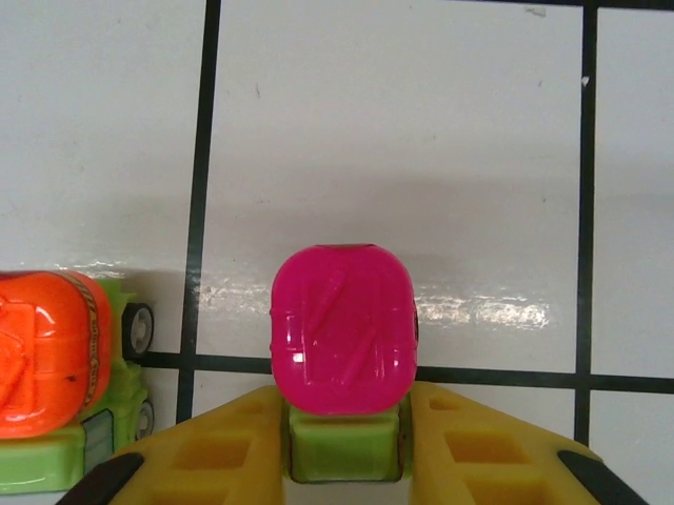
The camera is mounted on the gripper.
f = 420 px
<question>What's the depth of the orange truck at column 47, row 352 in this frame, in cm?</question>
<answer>approximately 7.0cm</answer>
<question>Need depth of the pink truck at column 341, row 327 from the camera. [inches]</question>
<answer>approximately 2.7in</answer>
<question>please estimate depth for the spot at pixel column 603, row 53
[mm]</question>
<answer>approximately 109mm</answer>
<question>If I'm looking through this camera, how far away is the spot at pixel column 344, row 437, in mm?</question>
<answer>approximately 76mm</answer>
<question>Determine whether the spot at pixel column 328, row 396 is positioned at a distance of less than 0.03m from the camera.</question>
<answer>no</answer>
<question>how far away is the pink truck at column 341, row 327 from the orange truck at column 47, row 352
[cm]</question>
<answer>approximately 5.0cm</answer>
